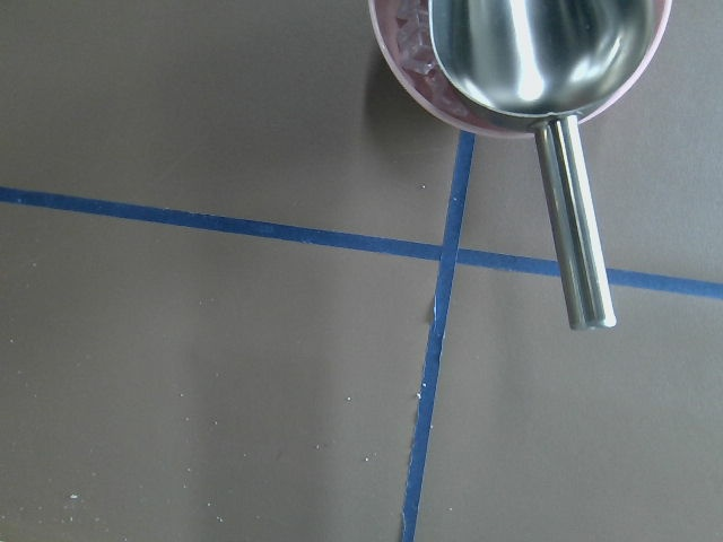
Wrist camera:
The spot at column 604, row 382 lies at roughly 33.9 cm from the camera.
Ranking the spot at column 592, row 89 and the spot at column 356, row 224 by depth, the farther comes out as the spot at column 356, row 224.
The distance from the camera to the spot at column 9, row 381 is 35.8 cm.
